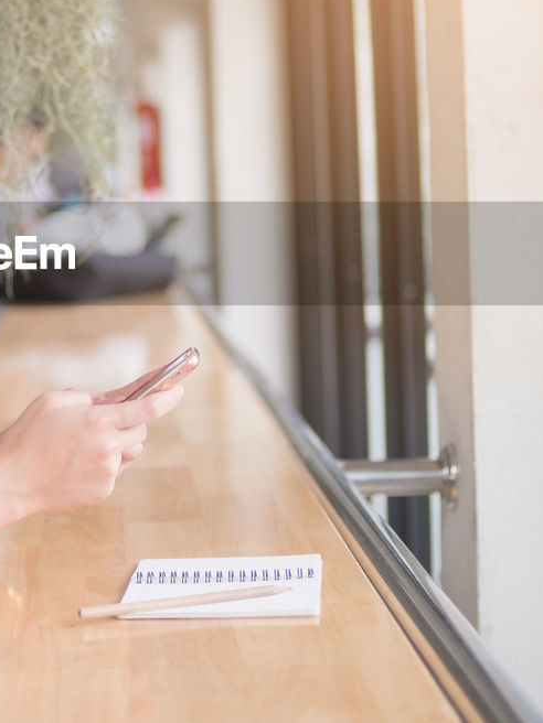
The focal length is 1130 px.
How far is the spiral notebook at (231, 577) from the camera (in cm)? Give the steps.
Edge pixels: (123, 592), (322, 586)
True span across the line of sight ~ 18.8 cm
Apparent span = sqrt((322 - 123)**2 + (592 - 586)**2) = 199 px
Depth = focal length * true span / apparent span = 1130 * 18.8 / 199 = 106.8 cm
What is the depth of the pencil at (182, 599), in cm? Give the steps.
Edge pixels: (79, 615), (288, 589)
True span across the line of sight ~ 18.7 cm
Apparent span = sqrt((288 - 79)**2 + (615 - 589)**2) = 211 px
Depth = focal length * true span / apparent span = 1130 * 18.7 / 211 = 100.1 cm
